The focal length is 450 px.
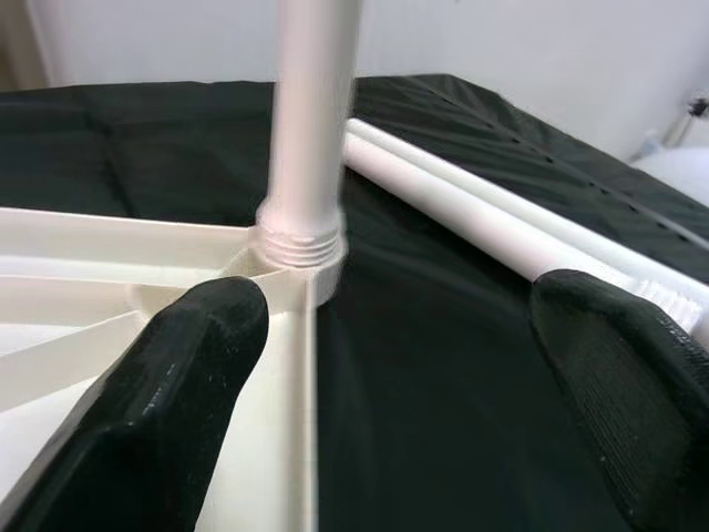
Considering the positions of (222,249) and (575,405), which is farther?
(222,249)

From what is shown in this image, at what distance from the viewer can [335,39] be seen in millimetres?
196

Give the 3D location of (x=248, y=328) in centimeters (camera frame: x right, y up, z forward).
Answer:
(-2.0, -1.2, 8.6)

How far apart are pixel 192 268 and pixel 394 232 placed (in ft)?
0.523

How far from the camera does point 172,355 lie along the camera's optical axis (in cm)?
6.5

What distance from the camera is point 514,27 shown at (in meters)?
0.806

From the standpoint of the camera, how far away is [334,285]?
11.04 inches

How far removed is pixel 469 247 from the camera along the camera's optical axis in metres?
0.364

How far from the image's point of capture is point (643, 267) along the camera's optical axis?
1.035ft

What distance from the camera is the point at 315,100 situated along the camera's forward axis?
209mm

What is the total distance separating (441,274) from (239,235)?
0.148 m

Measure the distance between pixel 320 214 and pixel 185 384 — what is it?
7.44 inches

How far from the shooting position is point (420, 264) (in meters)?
0.337

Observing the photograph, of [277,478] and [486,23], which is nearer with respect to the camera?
[277,478]

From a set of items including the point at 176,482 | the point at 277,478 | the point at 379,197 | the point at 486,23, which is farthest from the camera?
the point at 486,23

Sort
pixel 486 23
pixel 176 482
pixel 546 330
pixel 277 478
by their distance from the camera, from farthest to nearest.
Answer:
pixel 486 23 > pixel 277 478 > pixel 546 330 > pixel 176 482

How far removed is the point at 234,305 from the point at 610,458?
0.229ft

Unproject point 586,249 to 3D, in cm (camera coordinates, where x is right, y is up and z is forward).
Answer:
(16.5, 1.2, 32.1)

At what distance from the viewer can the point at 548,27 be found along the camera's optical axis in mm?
815

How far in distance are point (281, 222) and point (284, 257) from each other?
0.067 ft

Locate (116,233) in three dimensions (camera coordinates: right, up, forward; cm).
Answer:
(-13.8, 1.9, 26.1)

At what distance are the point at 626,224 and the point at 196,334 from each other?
0.506 metres

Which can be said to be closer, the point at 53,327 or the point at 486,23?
the point at 53,327
